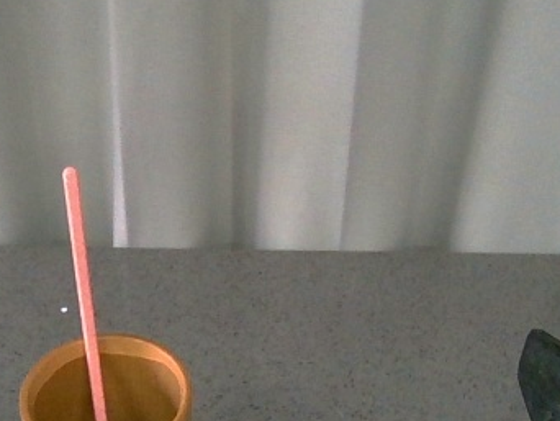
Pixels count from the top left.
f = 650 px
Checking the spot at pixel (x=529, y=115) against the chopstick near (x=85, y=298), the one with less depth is the chopstick near (x=85, y=298).
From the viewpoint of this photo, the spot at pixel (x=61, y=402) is 12.8 inches away.
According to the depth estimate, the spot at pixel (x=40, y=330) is 20.6 inches from the camera.
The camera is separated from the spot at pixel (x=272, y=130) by 23.5 inches.
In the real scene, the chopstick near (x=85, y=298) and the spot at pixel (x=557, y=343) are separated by 10.2 inches, point to point.
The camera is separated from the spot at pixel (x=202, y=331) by 21.2 inches.
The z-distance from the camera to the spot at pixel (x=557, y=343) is 4.0 inches.
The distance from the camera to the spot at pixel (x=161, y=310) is 21.9 inches.
